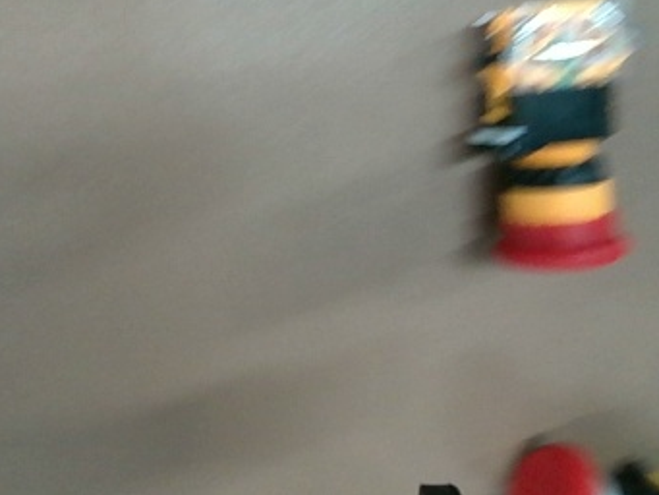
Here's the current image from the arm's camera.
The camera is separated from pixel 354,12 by 22.5 cm.
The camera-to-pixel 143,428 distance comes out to 24.5 cm.
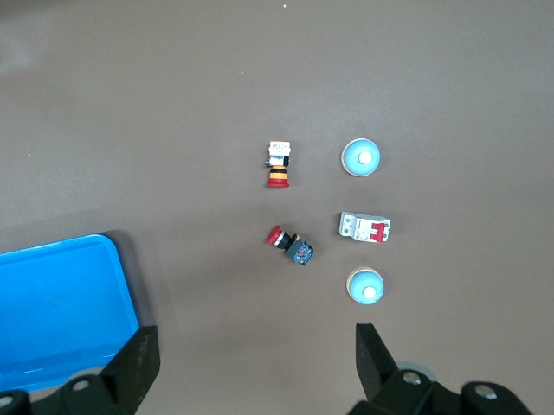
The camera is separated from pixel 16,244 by 61.3 cm.
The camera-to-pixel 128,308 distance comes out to 58.7 cm.
